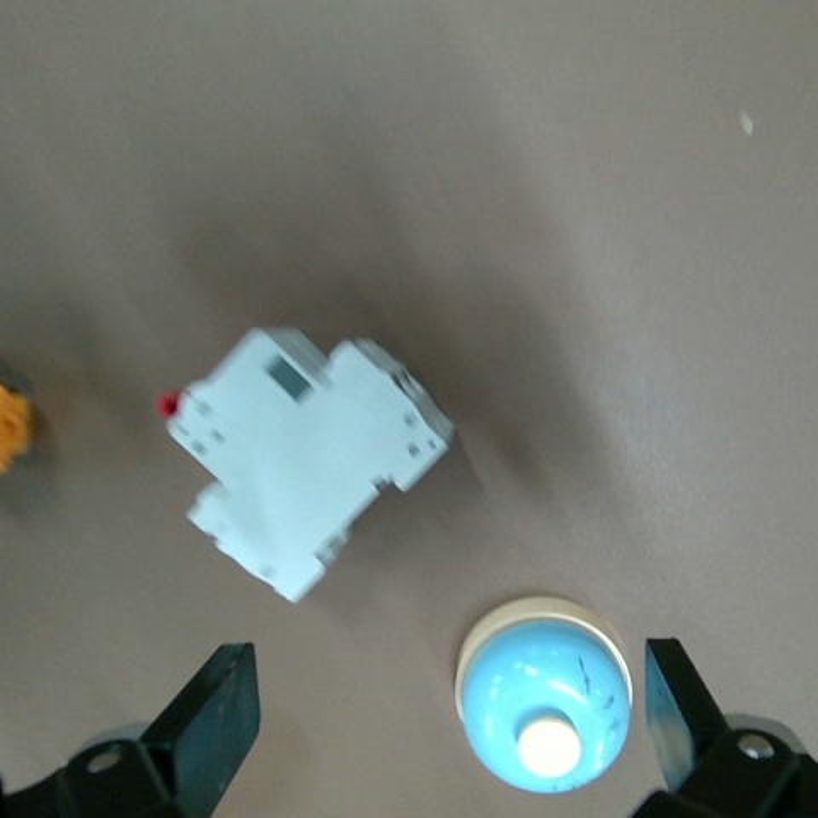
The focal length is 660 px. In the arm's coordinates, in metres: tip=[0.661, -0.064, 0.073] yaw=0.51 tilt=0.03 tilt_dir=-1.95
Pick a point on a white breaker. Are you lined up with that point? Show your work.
White breaker: at (304, 433)
Where the gripper would land: (467, 547)
Gap right in the picture ≈ -0.046 m
Gap up in the picture ≈ 0.049 m
Picture right, in the arm's axes = (cos(yaw), sin(yaw)) = (cos(0.51), sin(0.51)) = (0.873, 0.488)
Picture up, in the arm's axes = (-sin(yaw), cos(yaw)) = (-0.488, 0.873)
Move = gap right · picture right + gap up · picture up = -0.046 · (0.873, 0.488) + 0.049 · (-0.488, 0.873) = (-0.064, 0.020) m
Goal = tip + move = (0.661, -0.064) + (-0.064, 0.020) = (0.597, -0.044) m
Distance to move = √((-0.064)² + 0.020²) = 0.067 m
Lined up (within 0.02 m)? 0.067 ≥ 0.02, so no
